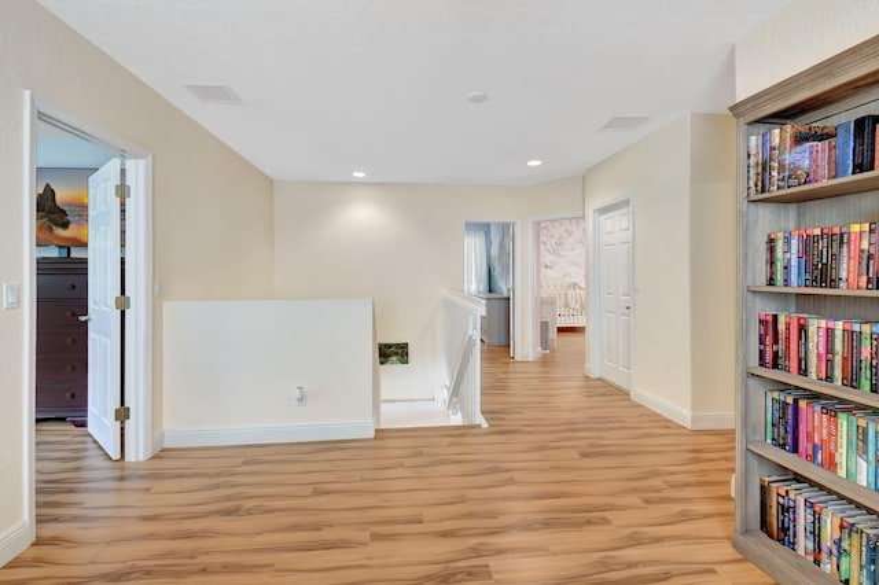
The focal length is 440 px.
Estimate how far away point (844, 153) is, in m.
1.593
